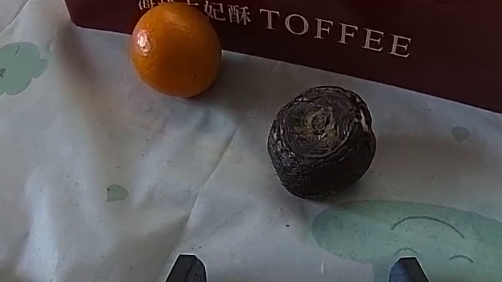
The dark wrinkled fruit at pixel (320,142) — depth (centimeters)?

13.4 cm

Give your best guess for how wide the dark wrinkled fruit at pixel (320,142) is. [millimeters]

34 mm

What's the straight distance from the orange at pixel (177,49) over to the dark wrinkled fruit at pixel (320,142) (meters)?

0.063 m

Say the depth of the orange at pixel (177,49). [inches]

6.0 in

